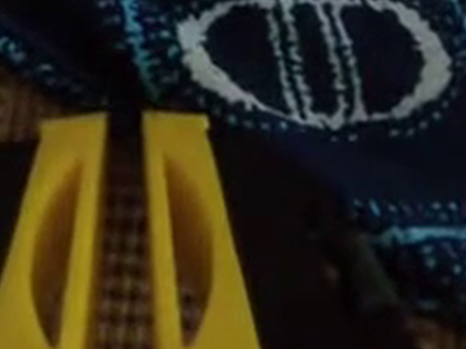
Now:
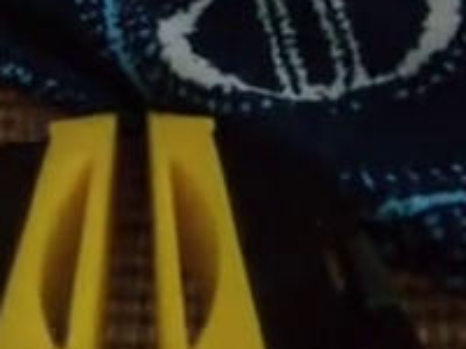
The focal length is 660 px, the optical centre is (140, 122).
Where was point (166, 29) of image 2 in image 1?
[184, 33]
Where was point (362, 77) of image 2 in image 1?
[360, 113]
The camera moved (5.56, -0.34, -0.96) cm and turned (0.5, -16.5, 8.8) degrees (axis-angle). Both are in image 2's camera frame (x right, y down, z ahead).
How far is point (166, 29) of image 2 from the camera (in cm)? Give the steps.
Match in image 1: (184, 33)
Lens distortion: small
With the camera's turn undone = (184, 33) rotated by (-0.5, 16.5, -8.8) degrees = (368, 12)
Shift in x = 368 - 166 = 202 px
Pixels from centre = 368 - 140 = 228 px
Depth = (focal length * move right - pixels from centre * move ahead) / shift = (660 * 5.56 - 228 * (-0.96)) / 202 = (3669.6 - (-218.88)) / 202 = 3888.48 / 202 = 19.2 cm
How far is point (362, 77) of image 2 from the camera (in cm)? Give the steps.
Match in image 1: (360, 113)
Lens distortion: too large to triangulate
Depth by eye: about 17.3 cm
